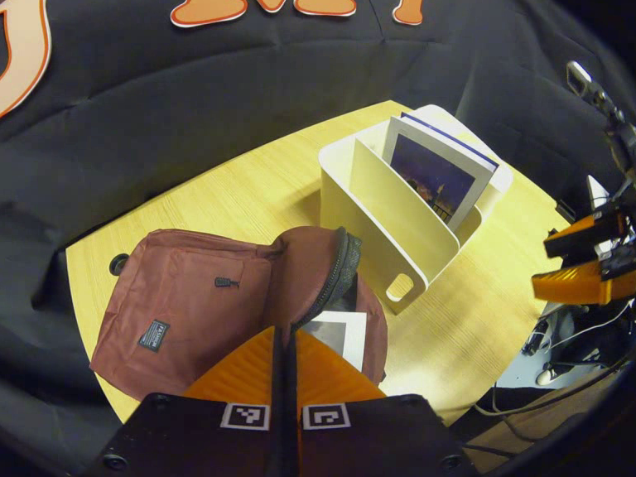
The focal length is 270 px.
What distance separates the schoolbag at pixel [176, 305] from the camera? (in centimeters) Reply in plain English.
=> It's 32.1 cm away.
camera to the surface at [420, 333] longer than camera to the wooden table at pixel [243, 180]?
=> No.
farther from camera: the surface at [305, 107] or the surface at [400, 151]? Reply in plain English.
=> The farther one is the surface at [305, 107].
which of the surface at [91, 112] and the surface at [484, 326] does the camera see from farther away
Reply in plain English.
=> The surface at [484, 326] is the farther one.
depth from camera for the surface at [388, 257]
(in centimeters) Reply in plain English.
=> It's 35.4 cm away.
